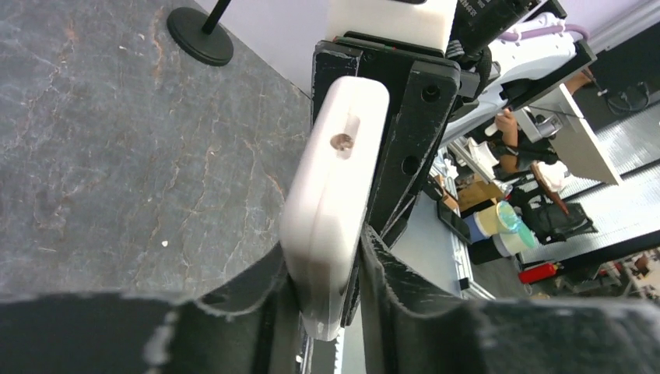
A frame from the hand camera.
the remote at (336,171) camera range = 0.075 m
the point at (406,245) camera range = 0.746 m
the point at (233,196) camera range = 0.476 m
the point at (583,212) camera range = 3.541 m
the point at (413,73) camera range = 0.144 m
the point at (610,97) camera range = 0.821 m
